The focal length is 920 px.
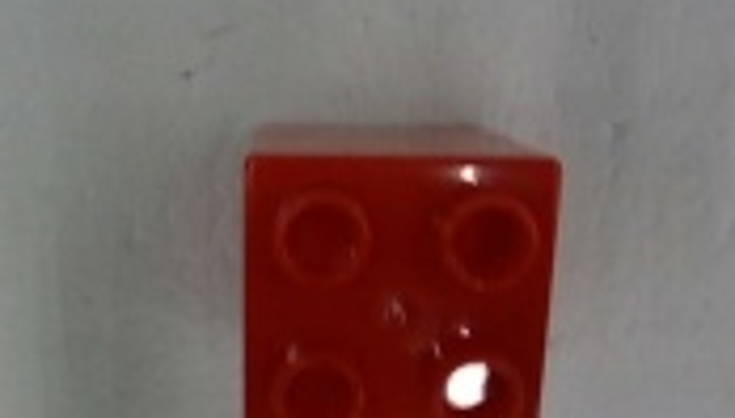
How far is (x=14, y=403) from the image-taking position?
0.14 m

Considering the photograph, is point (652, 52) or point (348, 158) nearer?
point (348, 158)

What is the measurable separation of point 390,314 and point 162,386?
0.170 ft

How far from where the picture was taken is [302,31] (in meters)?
0.13

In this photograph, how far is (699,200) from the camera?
13.9 centimetres

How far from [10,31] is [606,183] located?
0.09m

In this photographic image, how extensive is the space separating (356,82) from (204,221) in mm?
29

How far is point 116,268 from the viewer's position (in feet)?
0.44

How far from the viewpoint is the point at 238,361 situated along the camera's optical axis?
0.450 ft

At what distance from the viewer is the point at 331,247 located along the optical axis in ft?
0.33

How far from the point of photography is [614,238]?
13.9cm

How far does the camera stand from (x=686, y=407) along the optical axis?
0.14m

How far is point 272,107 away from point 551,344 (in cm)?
5.4

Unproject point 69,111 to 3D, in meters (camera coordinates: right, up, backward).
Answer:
(-0.043, 0.014, -0.130)

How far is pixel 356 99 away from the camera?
13.3 cm

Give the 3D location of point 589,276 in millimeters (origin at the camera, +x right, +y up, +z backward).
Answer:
(32, -10, -140)

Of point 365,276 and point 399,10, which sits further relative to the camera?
point 399,10

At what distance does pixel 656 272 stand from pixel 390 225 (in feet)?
0.19

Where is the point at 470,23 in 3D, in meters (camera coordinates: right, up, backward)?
(0.014, 0.025, -0.133)

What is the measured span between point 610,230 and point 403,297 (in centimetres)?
5.0

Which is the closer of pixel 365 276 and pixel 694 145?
pixel 365 276
